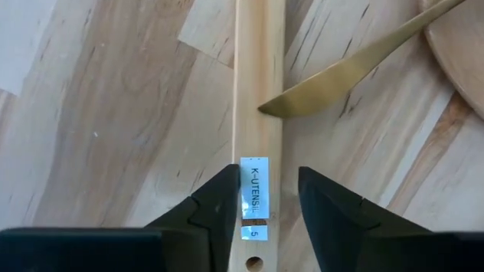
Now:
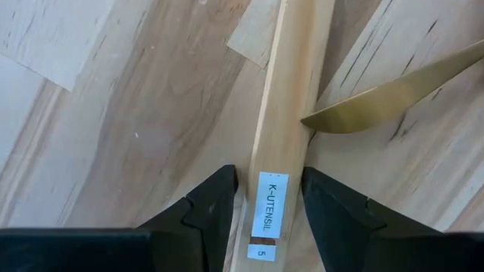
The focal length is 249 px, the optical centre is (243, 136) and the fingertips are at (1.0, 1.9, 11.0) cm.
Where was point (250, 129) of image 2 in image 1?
[210, 117]
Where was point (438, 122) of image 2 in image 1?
[379, 98]
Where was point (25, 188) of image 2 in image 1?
out of view
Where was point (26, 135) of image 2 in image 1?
out of view
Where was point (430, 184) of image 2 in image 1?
[376, 155]
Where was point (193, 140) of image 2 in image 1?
[155, 134]
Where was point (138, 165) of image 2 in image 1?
[101, 164]
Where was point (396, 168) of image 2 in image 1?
[347, 143]
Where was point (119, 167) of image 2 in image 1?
[82, 167]
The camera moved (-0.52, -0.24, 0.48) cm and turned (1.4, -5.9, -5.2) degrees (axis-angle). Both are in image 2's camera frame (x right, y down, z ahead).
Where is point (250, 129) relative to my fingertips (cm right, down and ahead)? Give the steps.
Match in image 1: (210, 117)
Lens distortion: small
Corrected for the turn = (210, 117) rotated by (-1.4, 5.9, 5.2) degrees = (237, 122)
Shift in x = 237 − 250 = -13 px
Pixels from centre = 237 − 243 = -6 px
Depth = (focal length × move right − pixels from centre × move ahead) / shift = (249 × (-0.52) − (-6) × 0.48) / (-13) = (-129.48 − (-2.88)) / (-13) = -126.6 / (-13) = 9.7 cm
Right of the camera = (x − centre x) × depth / focal length = (250 − 243) × 9.7 / 249 = 0.3 cm
Down from the camera = (y − centre y) × depth / focal length = (129 − 136) × 9.7 / 249 = -0.3 cm
From the fingertips = (right, down, depth) − fingertips = (0.3, -0.3, 9.7) − (1.0, 1.9, 11.0) = (-0.7, -2.2, -1.3) cm
Would the fingertips close on that exact spot? no
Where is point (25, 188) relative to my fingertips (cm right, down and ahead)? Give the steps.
Match in image 1: out of view, so can't triangulate
Depth by eye ≈ 9.5 cm
Right of the camera ≈ -8.5 cm
Down from the camera ≈ 2.0 cm
From the fingertips = (right, down, depth) − fingertips = (-8.5, 2.0, 9.5) − (1.0, 1.9, 11.0) = (-9.5, 0.1, -1.5) cm
Would the fingertips close on that exact spot? no
